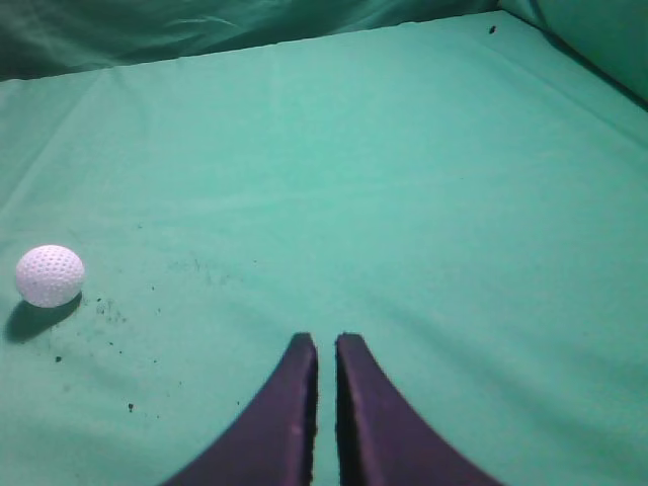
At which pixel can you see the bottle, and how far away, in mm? not in frame
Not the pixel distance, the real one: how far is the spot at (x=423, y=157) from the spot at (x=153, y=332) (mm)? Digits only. 256
